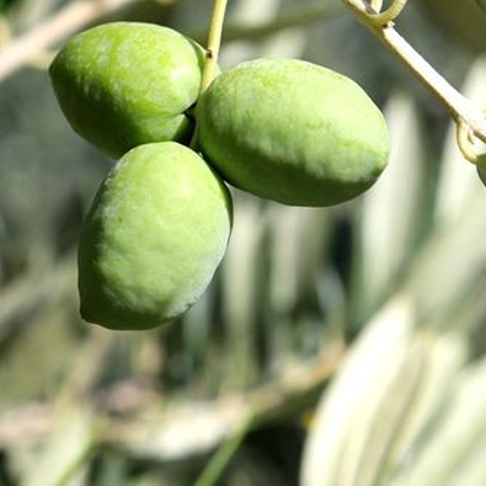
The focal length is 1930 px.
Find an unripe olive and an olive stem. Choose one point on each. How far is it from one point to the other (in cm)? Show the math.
Unripe olive: pixel (293, 133), depth ≈ 21.8 cm
Olive stem: pixel (223, 3), depth ≈ 22.6 cm
Offset in the image plane ≈ 1.7 cm
Depth offset = 22.6 - 21.8 = 0.8 cm
Total distance = √(offset in the image plane² + depth offset²) = √(1.7² + 0.8²) = 1.9 cm
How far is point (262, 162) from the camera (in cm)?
22.0
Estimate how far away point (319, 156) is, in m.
0.22
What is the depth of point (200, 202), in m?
0.22
